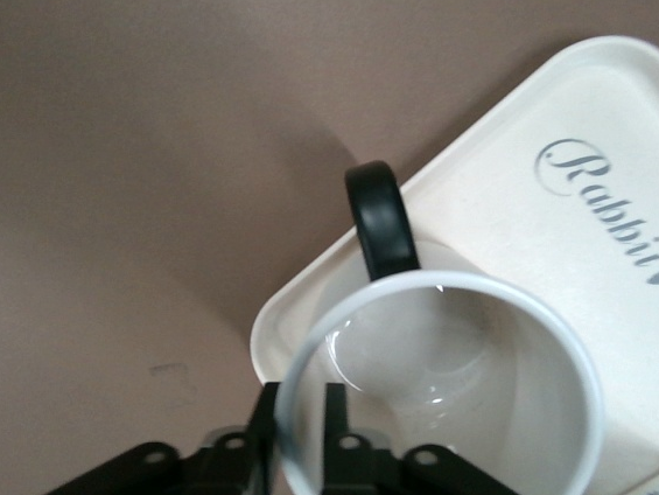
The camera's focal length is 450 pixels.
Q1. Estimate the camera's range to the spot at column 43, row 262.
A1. That's 221 millimeters.

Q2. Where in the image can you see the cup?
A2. column 446, row 391

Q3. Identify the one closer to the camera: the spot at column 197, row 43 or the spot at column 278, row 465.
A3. I'd say the spot at column 278, row 465.

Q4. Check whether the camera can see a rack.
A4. no

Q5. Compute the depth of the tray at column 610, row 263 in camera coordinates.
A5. That's 200 millimeters.

